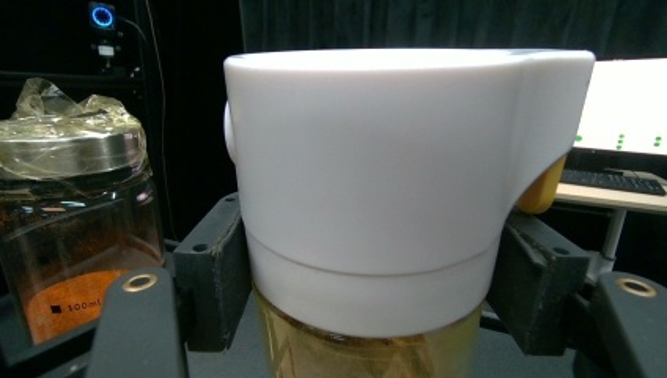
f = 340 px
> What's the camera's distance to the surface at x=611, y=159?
1.35 m
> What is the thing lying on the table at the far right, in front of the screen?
A black computer keyboard.
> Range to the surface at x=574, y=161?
1.40 m
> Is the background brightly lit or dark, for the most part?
Mostly dark.
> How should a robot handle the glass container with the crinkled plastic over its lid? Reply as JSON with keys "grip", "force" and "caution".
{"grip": "around the sides of the glass body, below the lid", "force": "gentle but firm", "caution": "keep it upright and don't pull on the loose plastic, as the glass could break if dropped"}
